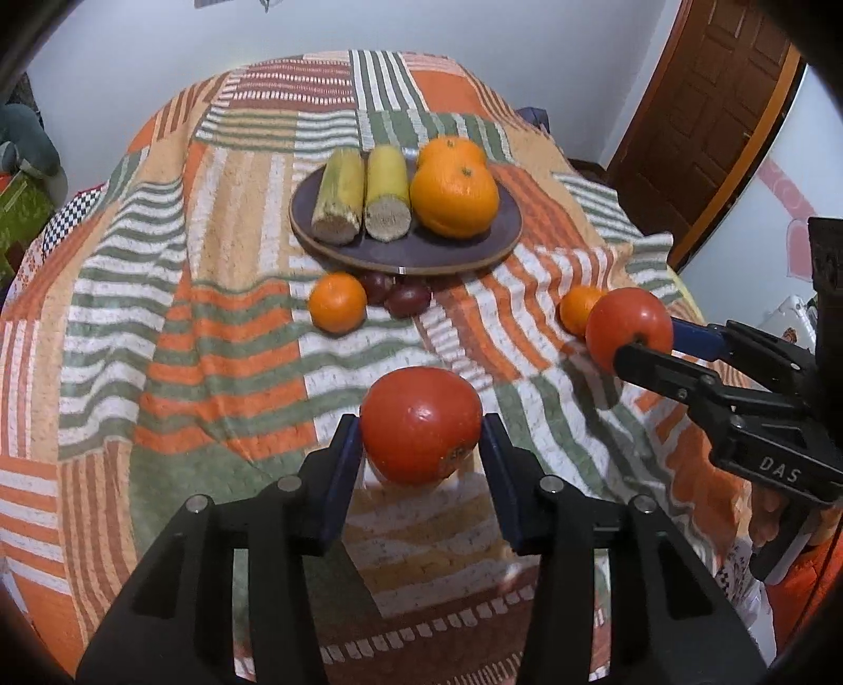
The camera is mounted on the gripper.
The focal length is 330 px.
Operator: If the tomato at 627,315 tows the dark fruit at 411,298 behind it, which way is the pair heading in the image, left or right?
Robot: right
Operator: If someone said the tomato at 627,315 is to the right of the dark fruit at 411,298 in this photo, would they be wrong?
Robot: no
